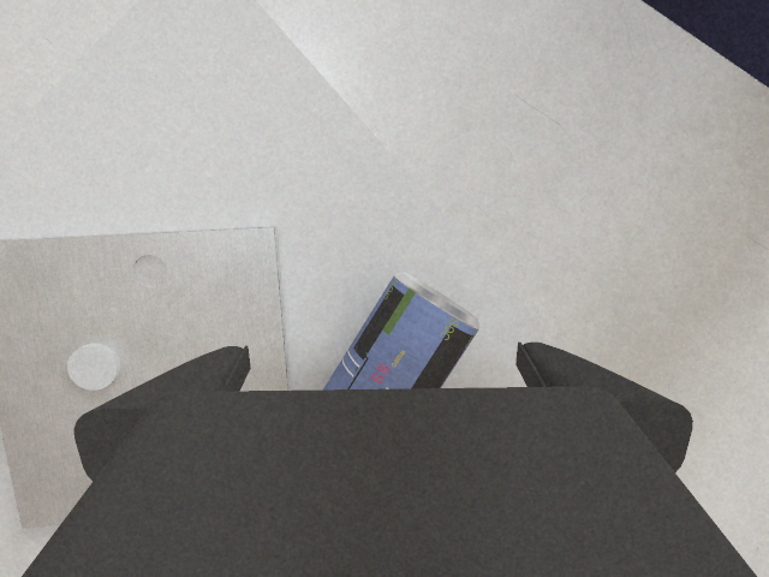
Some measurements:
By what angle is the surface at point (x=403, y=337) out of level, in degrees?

27°.

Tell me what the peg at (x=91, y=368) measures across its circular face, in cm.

3.0 centimeters.

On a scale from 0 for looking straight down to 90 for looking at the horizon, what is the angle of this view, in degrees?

13°.

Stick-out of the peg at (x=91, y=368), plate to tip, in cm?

0.6 centimeters.

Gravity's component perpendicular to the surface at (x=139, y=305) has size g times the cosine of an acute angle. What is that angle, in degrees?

0°.

